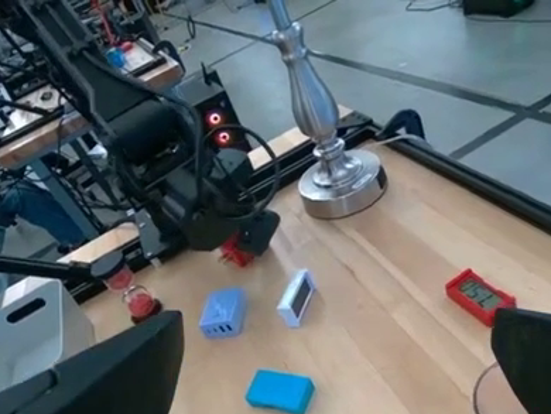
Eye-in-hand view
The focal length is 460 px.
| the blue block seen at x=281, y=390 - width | 0.034 meters. |
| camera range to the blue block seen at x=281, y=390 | 0.448 meters. |
